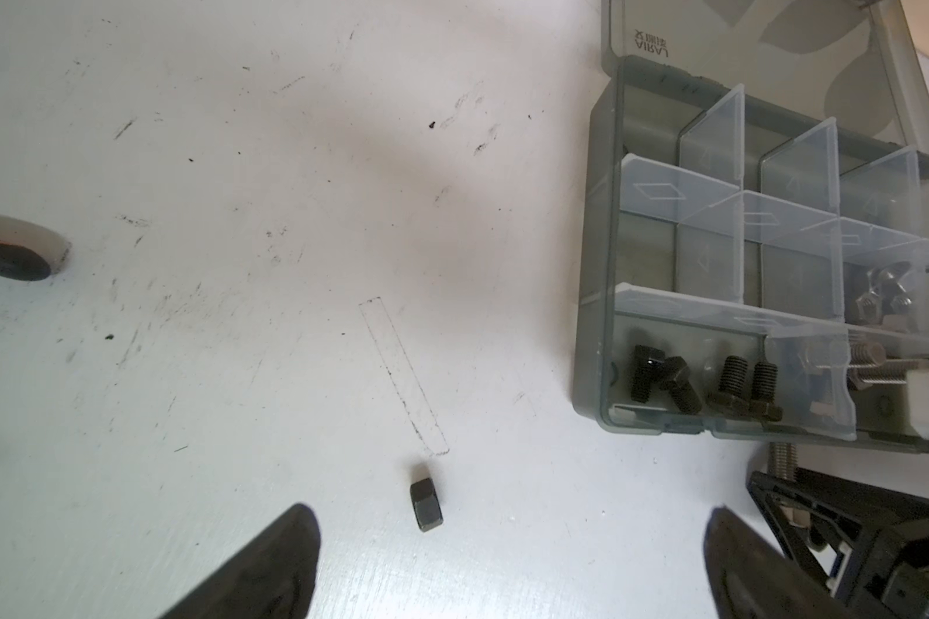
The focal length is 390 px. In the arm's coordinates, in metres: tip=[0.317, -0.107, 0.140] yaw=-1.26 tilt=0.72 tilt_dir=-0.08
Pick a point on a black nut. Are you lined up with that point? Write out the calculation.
Black nut: at (426, 503)
Where the gripper would land if lowered vertically: (440, 450)
Gap right in the image ≈ -0.008 m
Gap up in the image ≈ -0.022 m
Image right, in the arm's axes = (cos(yaw), sin(yaw)) = (cos(-1.26), sin(-1.26)) = (0.306, -0.952)
Image up, in the arm's axes = (-sin(yaw), cos(yaw)) = (0.952, 0.306)
Move = gap right × image right + gap up × image up = -0.008 × (0.306, -0.952) + (-0.022) × (0.952, 0.306) = (-0.023, 0.001) m
Target = tip + move = (0.317, -0.107) + (-0.023, 0.001) = (0.294, -0.106) m
Length of the move = √((-0.023)² + 0.001²) = 0.023 m
Lined up (within 0.02 m)? 0.023 ≥ 0.02, so no
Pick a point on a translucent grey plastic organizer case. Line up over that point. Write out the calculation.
Translucent grey plastic organizer case: at (753, 208)
Where the gripper would land if lowered vertically: (440, 450)
Gap right in the image ≈ 0.179 m
Gap up in the image ≈ 0.132 m
Image right, in the arm's axes = (cos(yaw), sin(yaw)) = (cos(-1.26), sin(-1.26)) = (0.306, -0.952)
Image up, in the arm's axes = (-sin(yaw), cos(yaw)) = (0.952, 0.306)
Move = gap right × image right + gap up × image up = 0.179 × (0.306, -0.952) + 0.132 × (0.952, 0.306) = (0.180, -0.130) m
Target = tip + move = (0.317, -0.107) + (0.180, -0.130) = (0.497, -0.237) m
Length of the move = √(0.180² + (-0.130)²) = 0.222 m
Lined up already (within 0.02 m)? 0.222 ≥ 0.02, so no
